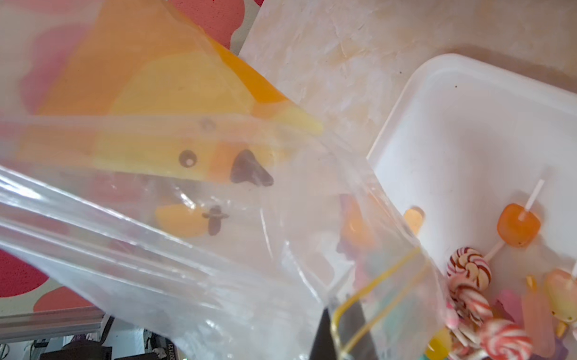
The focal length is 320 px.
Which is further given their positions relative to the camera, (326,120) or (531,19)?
(326,120)

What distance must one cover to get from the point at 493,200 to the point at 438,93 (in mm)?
89

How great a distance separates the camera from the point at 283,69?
0.430 m

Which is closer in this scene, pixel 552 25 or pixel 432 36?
pixel 552 25

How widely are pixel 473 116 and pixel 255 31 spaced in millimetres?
416

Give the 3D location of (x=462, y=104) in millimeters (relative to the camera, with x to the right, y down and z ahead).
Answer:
(131, -52, 216)

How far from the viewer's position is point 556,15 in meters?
0.174

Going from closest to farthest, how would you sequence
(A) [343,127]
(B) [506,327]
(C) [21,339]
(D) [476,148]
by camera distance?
(B) [506,327]
(D) [476,148]
(A) [343,127]
(C) [21,339]

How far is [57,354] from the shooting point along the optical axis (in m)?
0.426

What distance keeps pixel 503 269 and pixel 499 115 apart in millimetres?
93

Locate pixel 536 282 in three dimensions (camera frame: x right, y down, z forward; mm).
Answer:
(137, 54, 164)

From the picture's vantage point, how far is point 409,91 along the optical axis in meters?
0.252

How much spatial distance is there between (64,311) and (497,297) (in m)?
0.872

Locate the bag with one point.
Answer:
(128, 183)

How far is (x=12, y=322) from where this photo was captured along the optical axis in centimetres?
75.0

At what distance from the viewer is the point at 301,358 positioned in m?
0.121

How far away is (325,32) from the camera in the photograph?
370 mm

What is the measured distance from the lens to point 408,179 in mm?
245
